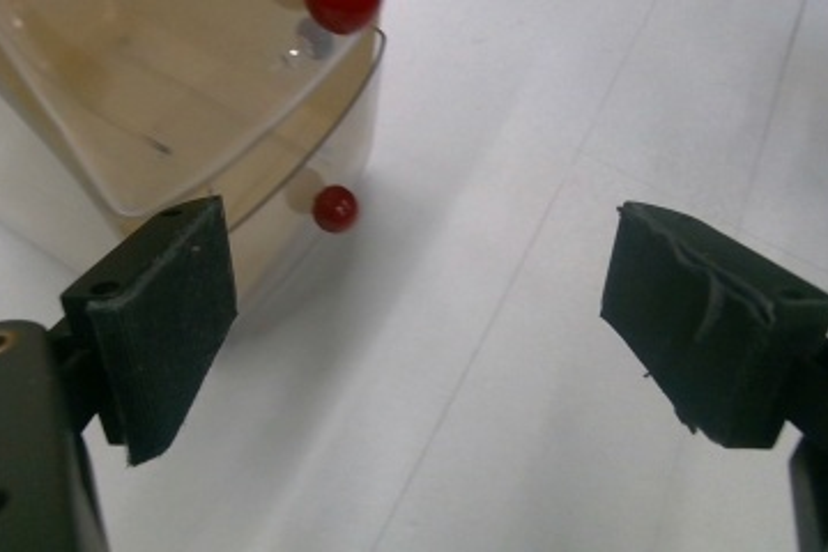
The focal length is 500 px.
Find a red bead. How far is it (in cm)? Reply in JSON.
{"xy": [336, 205], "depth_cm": 17.5}
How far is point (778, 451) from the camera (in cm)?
20.9
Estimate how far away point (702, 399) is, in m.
0.078
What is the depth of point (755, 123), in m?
0.300
